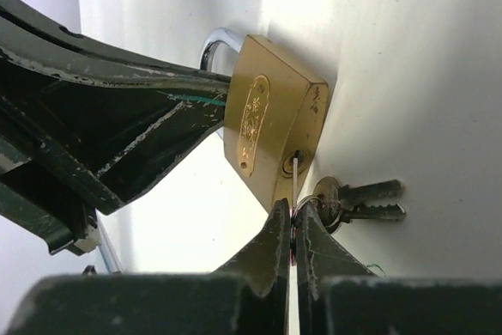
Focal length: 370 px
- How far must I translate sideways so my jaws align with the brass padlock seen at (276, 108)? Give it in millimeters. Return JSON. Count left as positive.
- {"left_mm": 7}
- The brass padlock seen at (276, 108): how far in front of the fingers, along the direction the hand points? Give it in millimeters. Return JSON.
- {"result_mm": 30}
